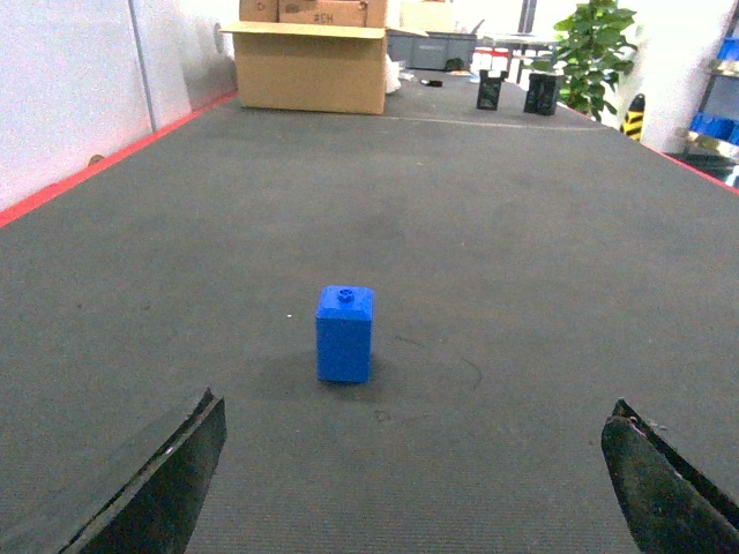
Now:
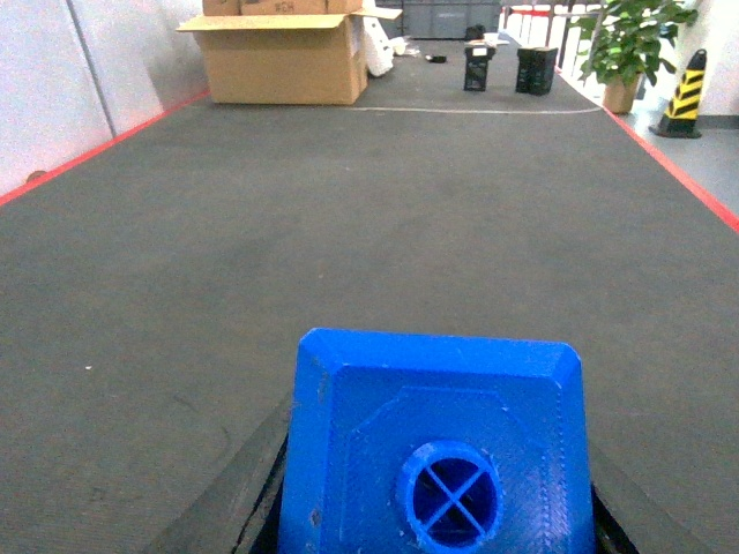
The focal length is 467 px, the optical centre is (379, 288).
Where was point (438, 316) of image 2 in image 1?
[590, 275]
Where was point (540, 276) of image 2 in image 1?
[652, 247]
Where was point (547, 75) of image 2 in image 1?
[554, 98]
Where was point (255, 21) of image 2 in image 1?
[300, 27]
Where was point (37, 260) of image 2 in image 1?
[161, 229]
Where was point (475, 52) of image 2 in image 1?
[489, 74]
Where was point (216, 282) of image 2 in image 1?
[364, 248]
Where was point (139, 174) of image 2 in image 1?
[210, 161]
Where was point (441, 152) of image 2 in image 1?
[495, 154]
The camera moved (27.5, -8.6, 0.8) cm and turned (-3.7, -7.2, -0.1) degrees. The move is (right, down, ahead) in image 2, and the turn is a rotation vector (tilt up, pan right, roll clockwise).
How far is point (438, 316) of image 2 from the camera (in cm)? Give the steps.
Match in image 1: (590, 275)
Lens distortion: small
With the camera's turn undone = (590, 275) rotated by (3.7, 7.2, 0.1) degrees = (666, 243)
Disparity in x = 666 - 438 = 228 px
Pixels from centre = 666 - 379 = 287 px
Depth = (focal length * move right - pixels from centre * move ahead) / disparity = (467 * 27.5 - 287 * 0.8) / 228 = (12842.5 - 229.6) / 228 = 12612.9 / 228 = 55.3 cm
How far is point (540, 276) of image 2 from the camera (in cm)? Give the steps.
Match in image 1: (652, 247)
Lens distortion: small
With the camera's turn undone = (652, 247) rotated by (3.7, 7.2, 0.1) degrees = (740, 212)
Disparity in x = 740 - 540 = 200 px
Pixels from centre = 740 - 379 = 361 px
Depth = (focal length * move right - pixels from centre * move ahead) / disparity = (467 * 27.5 - 361 * 0.8) / 200 = (12842.5 - 288.8) / 200 = 12553.7 / 200 = 62.8 cm
